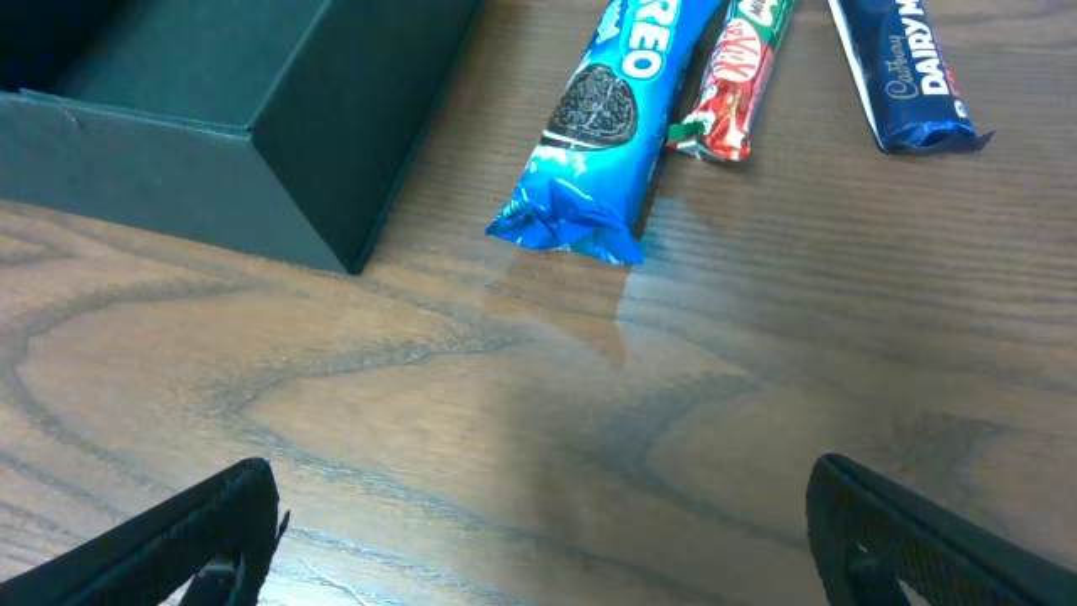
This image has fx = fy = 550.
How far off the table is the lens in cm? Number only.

18.3

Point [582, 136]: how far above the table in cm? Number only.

4.7

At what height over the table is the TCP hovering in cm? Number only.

8.3

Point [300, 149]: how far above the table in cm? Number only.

5.3

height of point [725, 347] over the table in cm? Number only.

0.0

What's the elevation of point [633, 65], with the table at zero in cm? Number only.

4.5

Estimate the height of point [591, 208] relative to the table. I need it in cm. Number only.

4.3

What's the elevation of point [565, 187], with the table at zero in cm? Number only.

4.6

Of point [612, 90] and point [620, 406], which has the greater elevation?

point [612, 90]

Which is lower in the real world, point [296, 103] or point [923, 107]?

point [923, 107]

